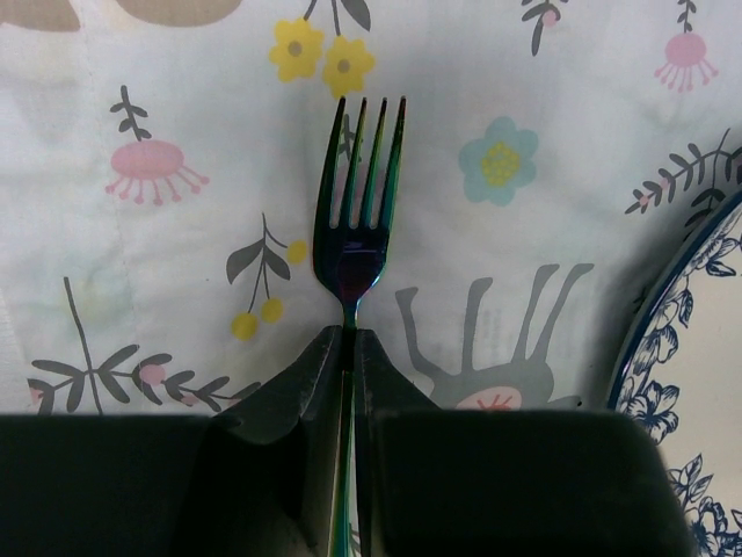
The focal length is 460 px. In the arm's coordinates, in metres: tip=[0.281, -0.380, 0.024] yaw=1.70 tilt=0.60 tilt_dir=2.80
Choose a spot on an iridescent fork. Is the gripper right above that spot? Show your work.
Iridescent fork: pixel (353, 253)
Going straight down, the gripper lands at: (349, 337)
Error right in the picture ~ 0.000 m
Error up in the picture ~ 0.030 m
Picture right, in the arm's axes = (cos(yaw), sin(yaw)) = (cos(1.70), sin(1.70)) = (-0.129, 0.992)
Picture up, in the arm's axes = (-sin(yaw), cos(yaw)) = (-0.992, -0.129)
Move = error right * picture right + error up * picture up = 0.000 * (-0.129, 0.992) + 0.030 * (-0.992, -0.129) = (-0.030, -0.004) m
Target = tip + move = (0.281, -0.380) + (-0.030, -0.004) = (0.251, -0.384) m
Distance to move = sqrt((-0.030)**2 + (-0.004)**2) = 0.030 m
Lined up (within 0.02 m)? 0.030 >= 0.02, so no
